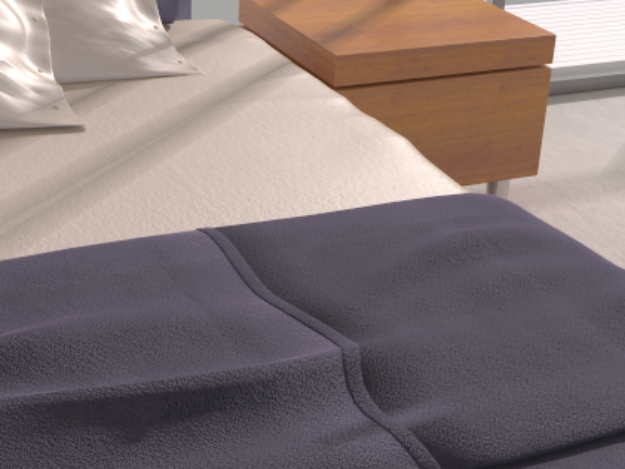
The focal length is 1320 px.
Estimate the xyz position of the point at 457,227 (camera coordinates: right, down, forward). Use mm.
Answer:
(236, -12, 2169)

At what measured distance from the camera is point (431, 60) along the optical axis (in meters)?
3.18

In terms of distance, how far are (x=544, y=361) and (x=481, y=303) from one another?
0.54ft

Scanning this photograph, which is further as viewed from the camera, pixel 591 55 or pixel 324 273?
pixel 591 55

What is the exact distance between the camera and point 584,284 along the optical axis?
2011 millimetres

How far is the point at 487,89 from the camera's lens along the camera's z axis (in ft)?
10.8

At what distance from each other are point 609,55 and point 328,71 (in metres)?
2.05

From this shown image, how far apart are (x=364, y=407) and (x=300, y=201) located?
0.69 metres

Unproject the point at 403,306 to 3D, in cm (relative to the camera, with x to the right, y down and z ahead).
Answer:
(13, 10, 191)

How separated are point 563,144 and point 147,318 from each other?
2.64m

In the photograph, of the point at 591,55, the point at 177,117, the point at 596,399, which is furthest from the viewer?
the point at 591,55

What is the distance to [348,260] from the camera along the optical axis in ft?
6.70

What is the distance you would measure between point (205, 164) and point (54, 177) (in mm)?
280

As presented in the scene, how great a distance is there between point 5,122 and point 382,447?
3.93ft

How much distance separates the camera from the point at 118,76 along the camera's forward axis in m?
2.78

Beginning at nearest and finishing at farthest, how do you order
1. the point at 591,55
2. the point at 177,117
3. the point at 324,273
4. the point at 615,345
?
the point at 615,345 < the point at 324,273 < the point at 177,117 < the point at 591,55

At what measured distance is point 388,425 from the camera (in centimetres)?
162

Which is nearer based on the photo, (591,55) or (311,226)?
(311,226)

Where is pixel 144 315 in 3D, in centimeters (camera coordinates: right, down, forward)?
(-23, 11, 181)

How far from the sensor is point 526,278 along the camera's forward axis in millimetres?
1999

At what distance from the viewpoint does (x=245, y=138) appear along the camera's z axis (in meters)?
2.54

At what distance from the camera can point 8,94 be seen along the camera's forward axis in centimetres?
252

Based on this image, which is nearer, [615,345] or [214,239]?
[615,345]
